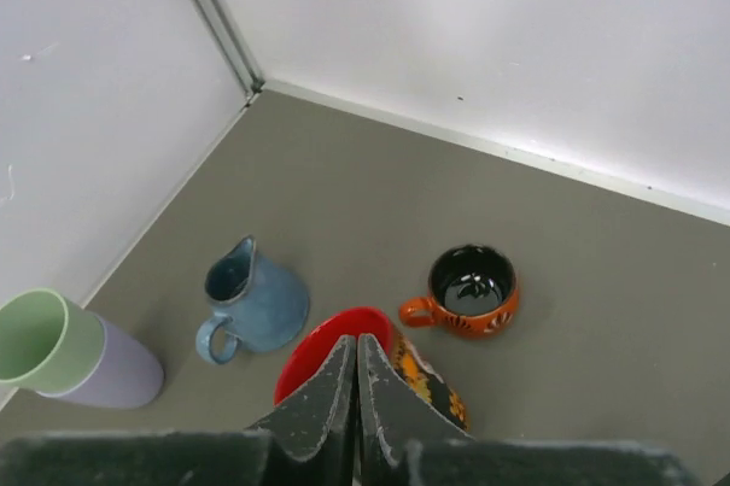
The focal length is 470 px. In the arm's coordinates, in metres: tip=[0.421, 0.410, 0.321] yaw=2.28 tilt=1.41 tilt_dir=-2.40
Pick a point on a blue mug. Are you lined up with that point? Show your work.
Blue mug: at (257, 300)
Going straight down, the gripper lands at: (433, 480)
Gap right in the picture ≈ -0.145 m
Gap up in the picture ≈ 0.148 m
Picture right, in the arm's axes = (cos(yaw), sin(yaw)) = (cos(2.28), sin(2.28)) = (-0.651, 0.759)
Picture up, in the arm's axes = (-sin(yaw), cos(yaw)) = (-0.759, -0.651)
Move = gap right × picture right + gap up × picture up = -0.145 × (-0.651, 0.759) + 0.148 × (-0.759, -0.651) = (-0.018, -0.206) m
New position = tip + move = (0.421, 0.410) + (-0.018, -0.206) = (0.403, 0.204) m
Length of the move = √((-0.018)² + (-0.206)²) = 0.207 m
Lined up (within 0.02 m)? 0.207 ≥ 0.02, so no
